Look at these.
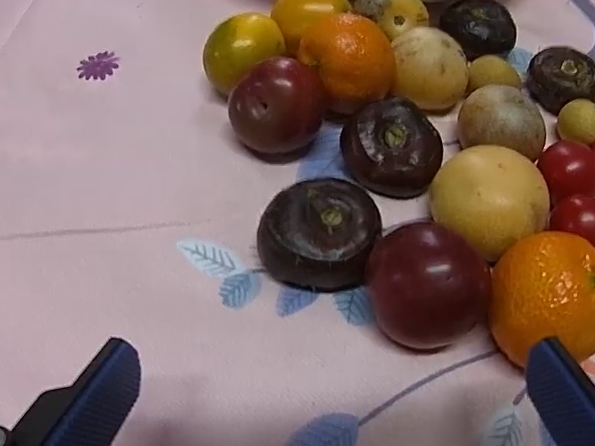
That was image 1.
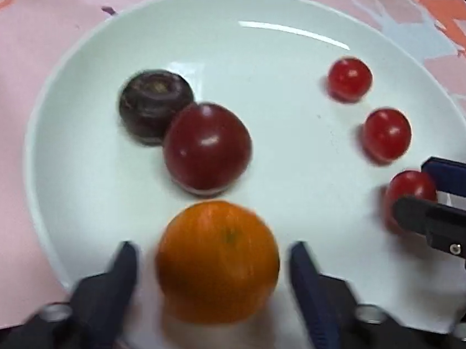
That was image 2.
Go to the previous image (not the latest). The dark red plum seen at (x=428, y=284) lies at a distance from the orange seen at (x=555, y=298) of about 3.9 cm.
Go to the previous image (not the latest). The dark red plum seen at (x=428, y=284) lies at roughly 13.4 cm from the camera.
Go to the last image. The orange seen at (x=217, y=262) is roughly 4.3 cm across.
